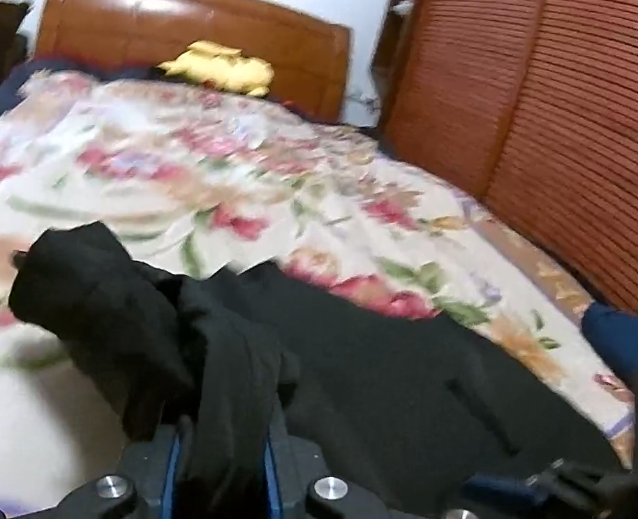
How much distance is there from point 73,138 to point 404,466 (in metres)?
0.77

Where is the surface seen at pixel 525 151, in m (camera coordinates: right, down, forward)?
(0.595, -0.308, 1.095)

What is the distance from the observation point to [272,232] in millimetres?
585

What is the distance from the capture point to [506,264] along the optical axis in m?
0.79

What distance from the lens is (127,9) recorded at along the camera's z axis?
1417 millimetres

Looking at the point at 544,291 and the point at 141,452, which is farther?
the point at 544,291

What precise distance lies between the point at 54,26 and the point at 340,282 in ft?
5.37

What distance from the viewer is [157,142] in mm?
830

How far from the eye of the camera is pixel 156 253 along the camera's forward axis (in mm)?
429

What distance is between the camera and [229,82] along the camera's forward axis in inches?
59.21

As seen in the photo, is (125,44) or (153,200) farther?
(125,44)

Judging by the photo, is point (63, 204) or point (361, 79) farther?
point (361, 79)

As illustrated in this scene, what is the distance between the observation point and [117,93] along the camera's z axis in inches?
47.98

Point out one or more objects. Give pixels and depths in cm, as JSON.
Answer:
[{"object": "yellow plush toy", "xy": [227, 65], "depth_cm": 151.2}, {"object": "flowered bed", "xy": [165, 180], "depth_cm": 63.4}, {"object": "large black garment", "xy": [374, 377], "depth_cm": 30.7}]

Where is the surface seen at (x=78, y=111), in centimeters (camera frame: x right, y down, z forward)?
(-58.5, -39.5, 92.9)

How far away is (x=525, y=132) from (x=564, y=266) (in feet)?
1.39

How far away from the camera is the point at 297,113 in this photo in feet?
5.33

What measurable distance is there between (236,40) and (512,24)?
43.01 inches
